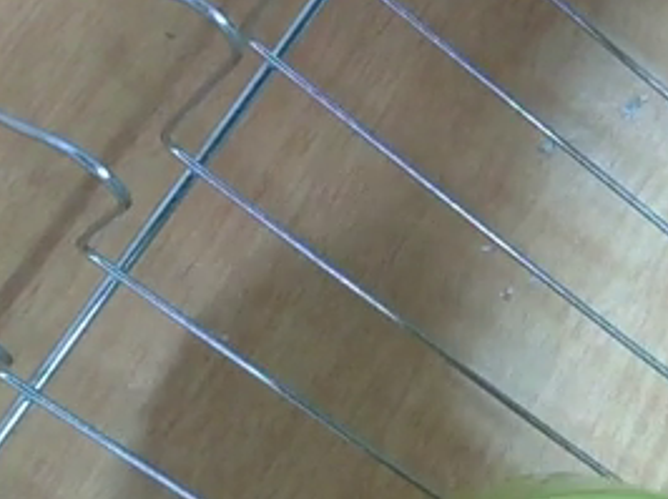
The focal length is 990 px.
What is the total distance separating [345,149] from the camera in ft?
0.857

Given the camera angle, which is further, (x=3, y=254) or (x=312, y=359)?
(x=312, y=359)

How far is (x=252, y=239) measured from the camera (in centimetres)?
25.6

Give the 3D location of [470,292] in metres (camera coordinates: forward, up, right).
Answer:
(0.274, -0.011, 0.037)

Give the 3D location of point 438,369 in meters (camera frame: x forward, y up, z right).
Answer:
(0.273, -0.032, 0.028)

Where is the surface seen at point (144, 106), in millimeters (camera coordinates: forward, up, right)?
(246, 36, -48)

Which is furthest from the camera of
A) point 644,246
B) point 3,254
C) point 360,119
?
point 644,246

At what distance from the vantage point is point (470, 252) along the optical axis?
273 mm

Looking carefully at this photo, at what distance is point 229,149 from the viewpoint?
0.252m

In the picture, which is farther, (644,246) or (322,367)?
(644,246)

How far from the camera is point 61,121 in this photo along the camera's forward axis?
0.240 metres

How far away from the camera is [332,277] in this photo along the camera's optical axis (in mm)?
262

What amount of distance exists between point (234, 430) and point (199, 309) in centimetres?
3.2

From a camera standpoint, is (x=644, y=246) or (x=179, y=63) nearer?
(x=179, y=63)

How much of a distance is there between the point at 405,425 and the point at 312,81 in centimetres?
9.5

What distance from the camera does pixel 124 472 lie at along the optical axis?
9.89 inches

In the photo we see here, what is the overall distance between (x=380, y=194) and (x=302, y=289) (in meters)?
0.033

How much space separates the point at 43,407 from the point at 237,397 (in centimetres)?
4.8

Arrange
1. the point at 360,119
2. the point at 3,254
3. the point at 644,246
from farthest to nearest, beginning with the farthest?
the point at 644,246 → the point at 360,119 → the point at 3,254

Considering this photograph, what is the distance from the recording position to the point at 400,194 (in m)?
0.266

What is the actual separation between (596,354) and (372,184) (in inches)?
3.22

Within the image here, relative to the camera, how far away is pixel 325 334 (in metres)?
0.263

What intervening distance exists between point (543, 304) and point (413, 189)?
0.050 m
